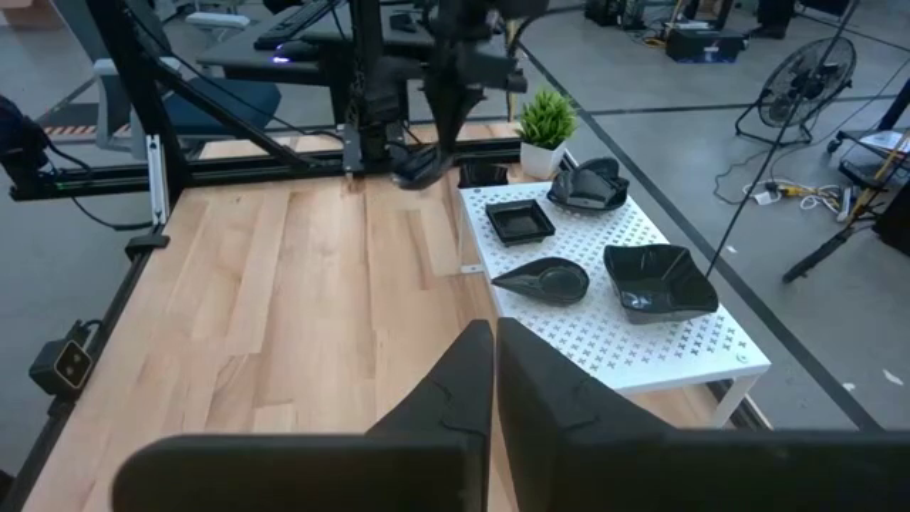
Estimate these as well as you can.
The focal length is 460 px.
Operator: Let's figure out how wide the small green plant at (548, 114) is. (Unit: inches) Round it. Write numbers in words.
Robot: Four inches.
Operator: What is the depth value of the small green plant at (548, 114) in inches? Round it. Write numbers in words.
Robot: Thirty-two inches.
